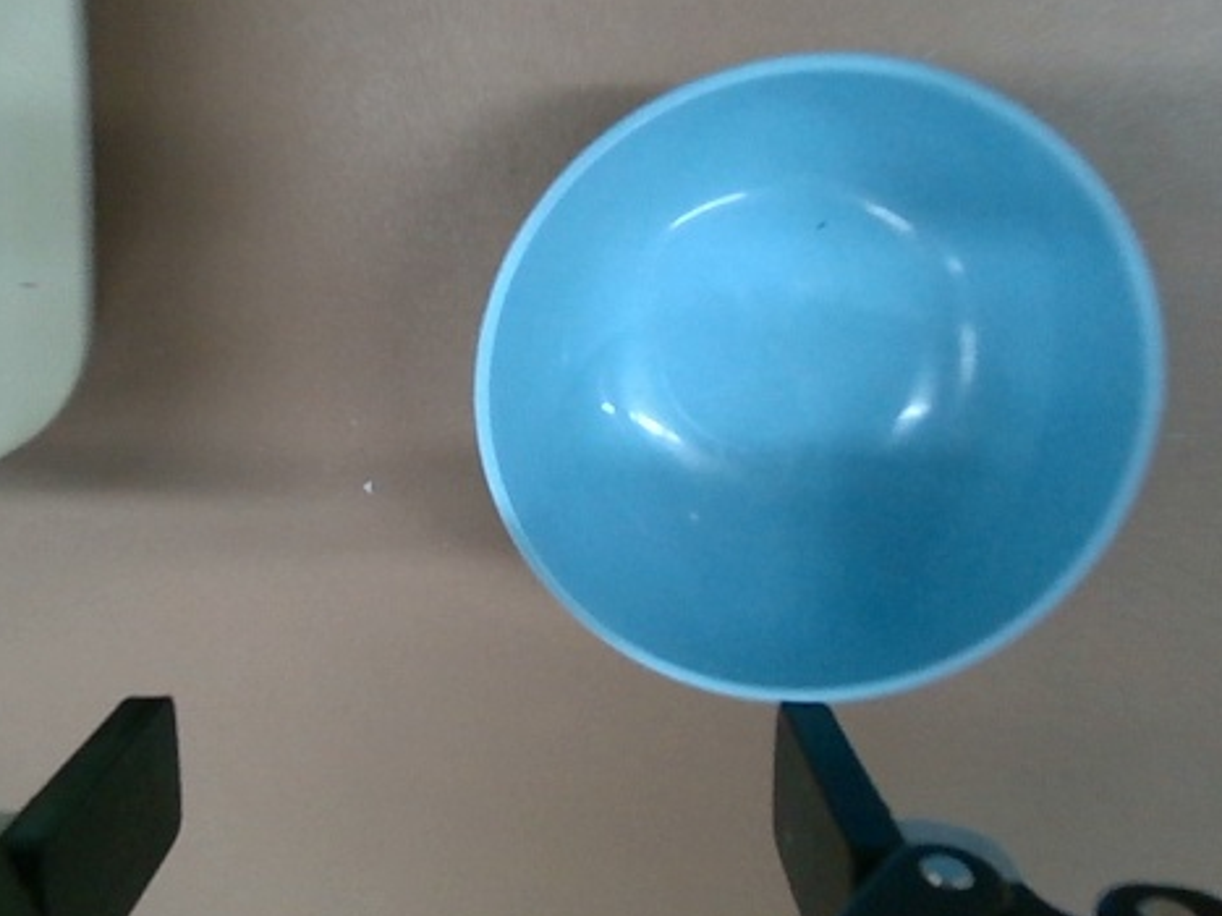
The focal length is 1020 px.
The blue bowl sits 9.5 inches from the camera.
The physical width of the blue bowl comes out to 5.2 inches.
